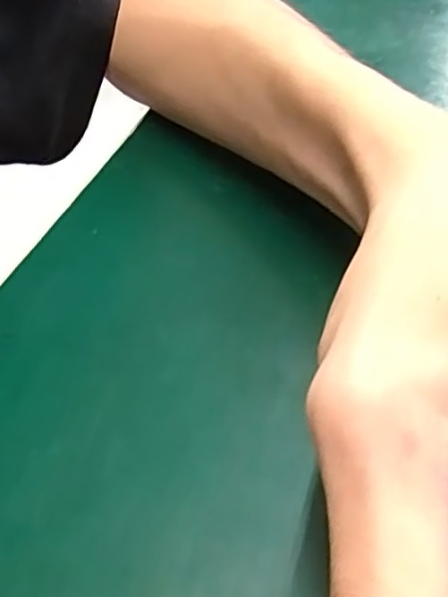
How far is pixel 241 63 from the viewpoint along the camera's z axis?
0.714ft

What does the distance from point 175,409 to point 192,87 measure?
0.131 m

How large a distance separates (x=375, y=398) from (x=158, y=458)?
0.083m

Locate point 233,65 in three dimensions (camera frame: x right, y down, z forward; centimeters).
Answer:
(0.3, -8.4, 22.2)

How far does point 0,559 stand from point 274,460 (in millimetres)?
68

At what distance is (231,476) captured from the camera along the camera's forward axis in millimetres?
166

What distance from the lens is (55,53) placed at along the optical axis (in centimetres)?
27.6

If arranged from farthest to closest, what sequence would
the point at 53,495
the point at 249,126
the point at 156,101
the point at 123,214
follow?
the point at 156,101 > the point at 123,214 > the point at 249,126 > the point at 53,495

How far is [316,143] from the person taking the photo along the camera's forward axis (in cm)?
18.8

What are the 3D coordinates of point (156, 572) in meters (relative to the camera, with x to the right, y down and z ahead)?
(-0.015, 0.061, 0.154)

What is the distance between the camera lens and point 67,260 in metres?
0.236

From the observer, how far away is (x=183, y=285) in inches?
8.69

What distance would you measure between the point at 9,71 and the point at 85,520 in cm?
18.6

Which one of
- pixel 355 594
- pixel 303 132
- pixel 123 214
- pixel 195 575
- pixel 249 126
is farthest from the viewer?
pixel 123 214

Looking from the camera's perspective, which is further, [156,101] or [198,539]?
[156,101]

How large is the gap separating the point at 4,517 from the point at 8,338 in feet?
0.199

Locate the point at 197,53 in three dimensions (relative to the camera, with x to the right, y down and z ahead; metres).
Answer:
(-0.011, -0.095, 0.239)

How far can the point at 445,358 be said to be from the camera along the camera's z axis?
109 mm

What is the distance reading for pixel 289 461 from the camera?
0.165m

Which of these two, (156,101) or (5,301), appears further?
(156,101)

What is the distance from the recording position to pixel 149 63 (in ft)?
0.874

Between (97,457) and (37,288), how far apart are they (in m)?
0.073
